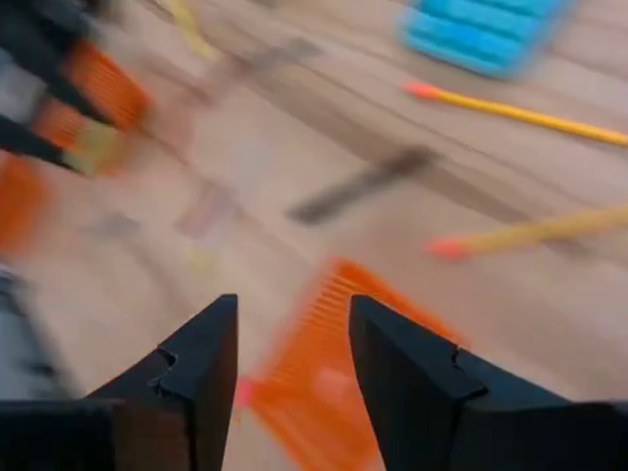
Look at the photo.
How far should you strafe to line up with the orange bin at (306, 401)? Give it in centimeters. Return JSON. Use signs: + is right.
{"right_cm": 3.5}
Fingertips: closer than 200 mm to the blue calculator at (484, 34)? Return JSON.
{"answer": false}
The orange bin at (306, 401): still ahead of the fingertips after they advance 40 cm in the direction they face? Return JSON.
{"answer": false}
